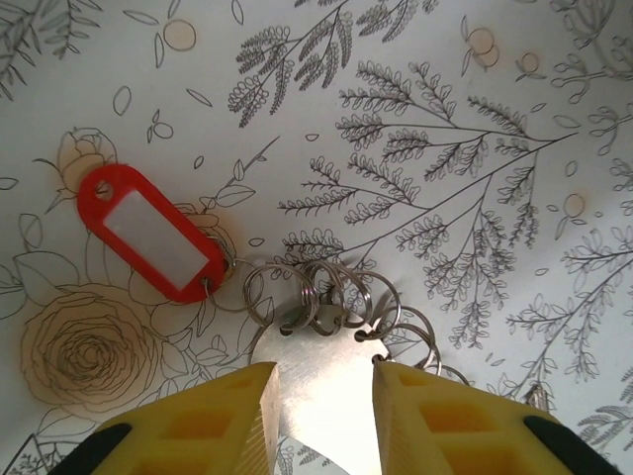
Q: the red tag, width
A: ~0.022 m
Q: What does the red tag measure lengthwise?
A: ~0.050 m
